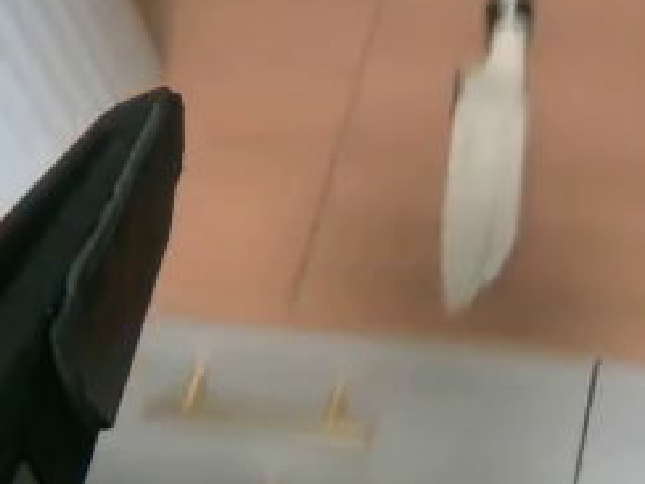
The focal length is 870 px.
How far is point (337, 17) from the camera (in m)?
0.574
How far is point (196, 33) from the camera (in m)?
0.566
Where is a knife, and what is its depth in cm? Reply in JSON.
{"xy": [490, 112], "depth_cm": 49.1}
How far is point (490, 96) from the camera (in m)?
0.500
